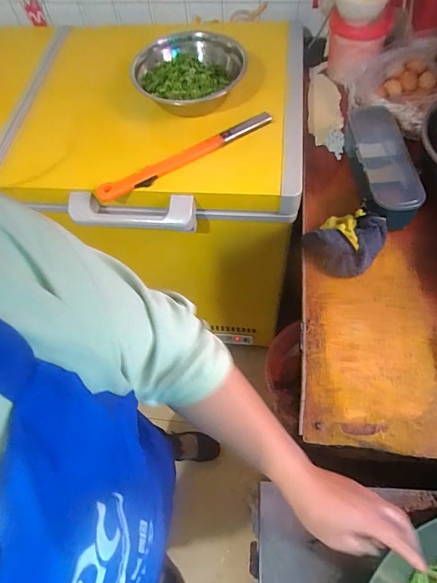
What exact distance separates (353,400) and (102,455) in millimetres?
430

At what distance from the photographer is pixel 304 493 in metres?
0.400

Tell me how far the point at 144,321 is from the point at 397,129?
718mm

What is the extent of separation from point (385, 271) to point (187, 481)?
40.29 inches

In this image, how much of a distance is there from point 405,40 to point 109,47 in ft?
2.434

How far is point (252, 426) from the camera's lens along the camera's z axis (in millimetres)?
410

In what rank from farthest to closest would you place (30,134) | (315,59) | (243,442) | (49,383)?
(30,134) > (315,59) > (243,442) > (49,383)

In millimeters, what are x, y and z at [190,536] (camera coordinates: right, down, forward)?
(-87, 771, 1190)

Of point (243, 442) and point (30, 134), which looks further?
point (30, 134)

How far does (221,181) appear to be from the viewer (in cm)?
73.2

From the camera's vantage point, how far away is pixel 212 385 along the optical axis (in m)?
0.365

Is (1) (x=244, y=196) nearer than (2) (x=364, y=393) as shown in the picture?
No

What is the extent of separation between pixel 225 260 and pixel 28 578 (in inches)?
31.22

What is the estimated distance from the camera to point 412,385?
57.4 cm

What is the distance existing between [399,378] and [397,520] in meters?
0.225

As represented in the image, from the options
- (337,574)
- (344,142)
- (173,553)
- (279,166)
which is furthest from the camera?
(173,553)

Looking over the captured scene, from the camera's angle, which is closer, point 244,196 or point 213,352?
point 213,352

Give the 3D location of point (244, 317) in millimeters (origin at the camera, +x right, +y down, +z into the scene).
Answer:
(79, 79, 1154)

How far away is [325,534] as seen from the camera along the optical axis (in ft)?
1.314

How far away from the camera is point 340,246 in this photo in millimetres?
653

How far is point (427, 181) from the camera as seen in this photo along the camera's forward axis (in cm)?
71.3

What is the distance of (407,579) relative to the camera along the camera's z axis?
0.490 metres

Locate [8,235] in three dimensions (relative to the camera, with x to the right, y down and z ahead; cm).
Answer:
(-12.1, -3.3, 21.9)
